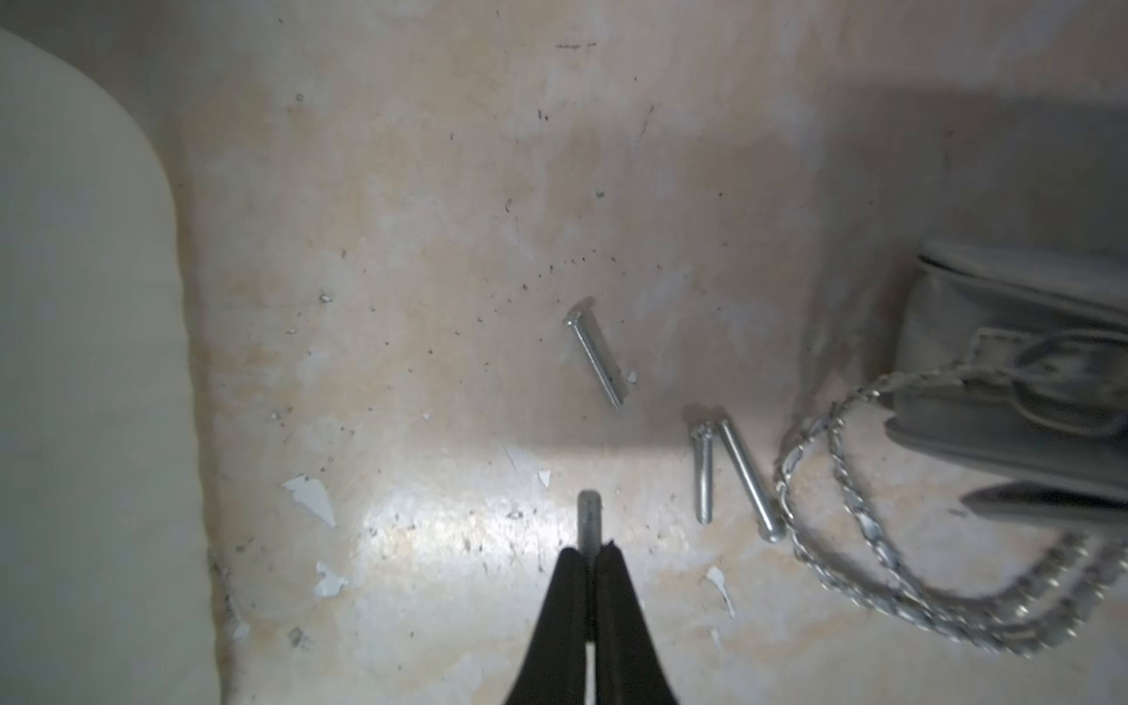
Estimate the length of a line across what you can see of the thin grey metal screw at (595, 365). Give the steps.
Physical size: about 3.2 cm
Edges: (571, 313), (614, 407)
Size in the image = sqrt((614 - 571)^2 + (407 - 313)^2) = 103 px
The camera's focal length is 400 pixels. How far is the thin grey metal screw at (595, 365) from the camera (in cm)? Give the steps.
Depth = focal length * physical size / size in the image = 400 * 3.2 / 103 = 12.4 cm
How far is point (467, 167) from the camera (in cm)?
12.2
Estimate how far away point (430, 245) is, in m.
0.124
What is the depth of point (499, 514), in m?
0.135
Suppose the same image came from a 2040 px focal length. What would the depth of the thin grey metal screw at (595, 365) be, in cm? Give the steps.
Depth = focal length * physical size / size in the image = 2040 * 3.2 / 103 = 63.4 cm
